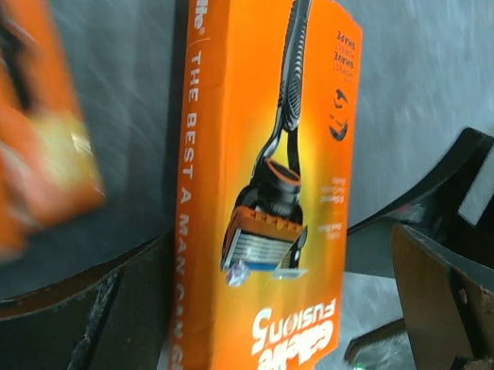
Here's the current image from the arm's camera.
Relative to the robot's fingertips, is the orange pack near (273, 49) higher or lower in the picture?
Higher
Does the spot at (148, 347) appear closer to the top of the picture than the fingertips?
No
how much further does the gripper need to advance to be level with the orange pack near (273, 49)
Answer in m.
Approx. 0.047 m
